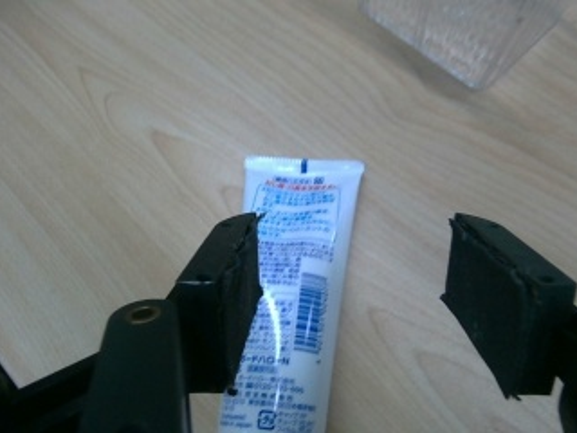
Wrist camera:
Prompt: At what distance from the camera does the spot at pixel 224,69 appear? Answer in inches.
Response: Roughly 9.4in.

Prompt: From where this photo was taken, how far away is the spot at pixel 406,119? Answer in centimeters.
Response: Roughly 21.2cm.

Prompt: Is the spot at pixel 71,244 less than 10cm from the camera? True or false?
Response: False.

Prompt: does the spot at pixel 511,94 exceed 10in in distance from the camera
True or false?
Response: False.

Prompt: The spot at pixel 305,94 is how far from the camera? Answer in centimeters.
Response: Roughly 22.6cm.

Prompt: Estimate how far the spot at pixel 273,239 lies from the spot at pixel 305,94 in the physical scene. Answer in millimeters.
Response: Roughly 90mm.

